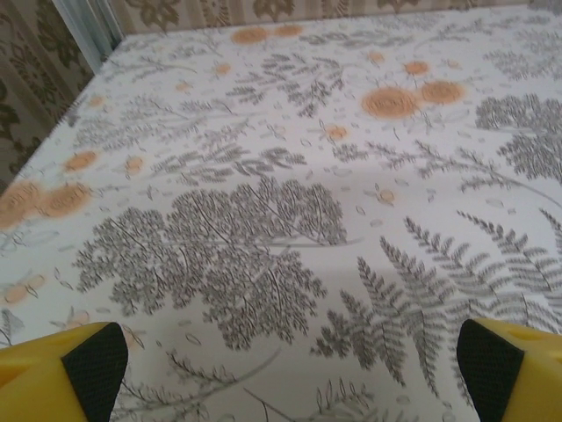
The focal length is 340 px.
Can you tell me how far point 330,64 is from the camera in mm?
302

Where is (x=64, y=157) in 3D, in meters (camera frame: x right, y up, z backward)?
(-0.169, 0.041, -0.261)

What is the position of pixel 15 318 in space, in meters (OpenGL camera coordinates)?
(-0.142, -0.056, -0.179)

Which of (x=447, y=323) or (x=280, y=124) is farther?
(x=280, y=124)

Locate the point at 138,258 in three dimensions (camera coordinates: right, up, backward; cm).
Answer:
(-8.3, -2.6, -19.5)

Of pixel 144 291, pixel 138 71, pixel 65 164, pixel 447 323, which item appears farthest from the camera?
pixel 138 71

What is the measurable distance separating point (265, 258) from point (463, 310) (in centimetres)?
9.9

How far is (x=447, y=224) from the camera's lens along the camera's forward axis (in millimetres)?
186

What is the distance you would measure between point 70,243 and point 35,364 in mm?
158

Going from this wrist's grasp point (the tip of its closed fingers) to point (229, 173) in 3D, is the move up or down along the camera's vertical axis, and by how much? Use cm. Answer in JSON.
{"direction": "up", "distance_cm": 6.0}

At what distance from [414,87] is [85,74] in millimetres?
381

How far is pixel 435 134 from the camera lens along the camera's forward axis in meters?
0.232

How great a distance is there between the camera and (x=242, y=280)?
17.9 cm

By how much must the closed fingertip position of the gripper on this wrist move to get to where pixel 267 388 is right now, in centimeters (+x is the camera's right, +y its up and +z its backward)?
(-0.9, -4.1, -5.1)

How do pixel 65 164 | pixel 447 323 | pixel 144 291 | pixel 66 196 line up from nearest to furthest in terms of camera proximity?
1. pixel 447 323
2. pixel 144 291
3. pixel 66 196
4. pixel 65 164

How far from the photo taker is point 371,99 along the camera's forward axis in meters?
0.265

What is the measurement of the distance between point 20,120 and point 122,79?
107mm

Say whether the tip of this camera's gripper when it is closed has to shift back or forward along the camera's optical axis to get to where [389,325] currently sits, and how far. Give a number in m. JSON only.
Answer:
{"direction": "forward", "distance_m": 0.062}

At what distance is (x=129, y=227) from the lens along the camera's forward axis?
21.0cm

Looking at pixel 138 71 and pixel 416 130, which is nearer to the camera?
pixel 416 130

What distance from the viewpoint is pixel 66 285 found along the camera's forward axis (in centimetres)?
18.8

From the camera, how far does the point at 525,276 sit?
0.163 m

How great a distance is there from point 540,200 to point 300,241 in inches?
5.34

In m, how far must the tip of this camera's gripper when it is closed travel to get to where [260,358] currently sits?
0.068

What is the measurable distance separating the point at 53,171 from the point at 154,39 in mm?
208

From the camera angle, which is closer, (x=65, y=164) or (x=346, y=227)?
(x=346, y=227)

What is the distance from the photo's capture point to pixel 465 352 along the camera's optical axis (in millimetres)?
90
